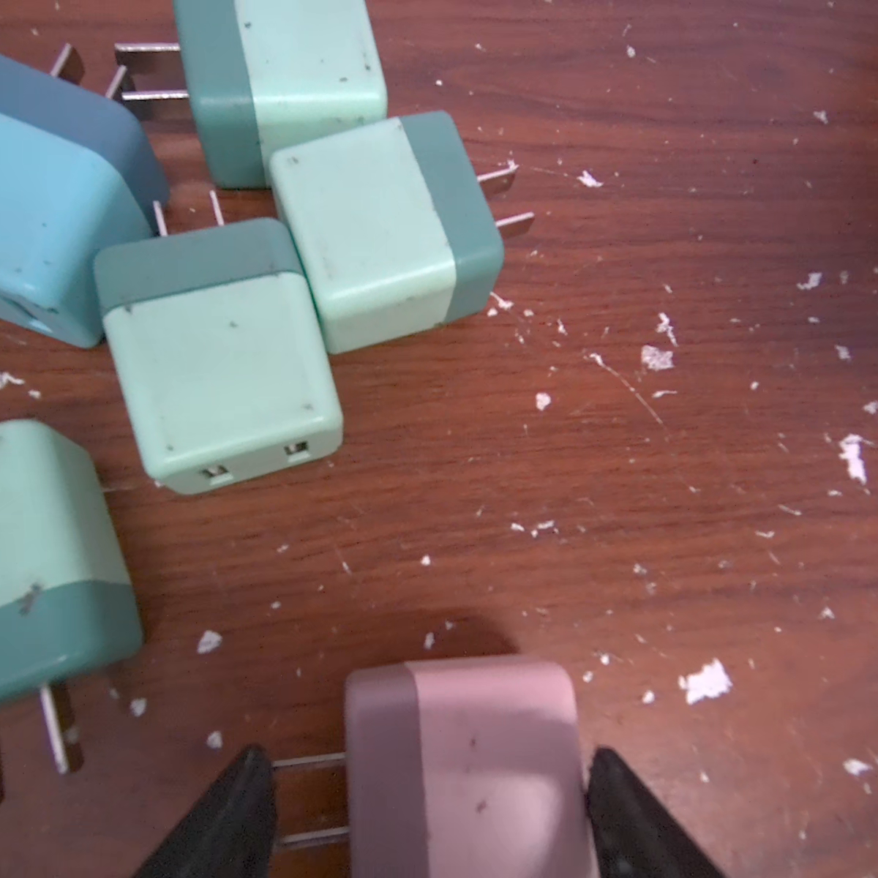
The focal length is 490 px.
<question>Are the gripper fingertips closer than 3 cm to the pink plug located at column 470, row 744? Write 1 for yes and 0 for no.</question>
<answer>1</answer>
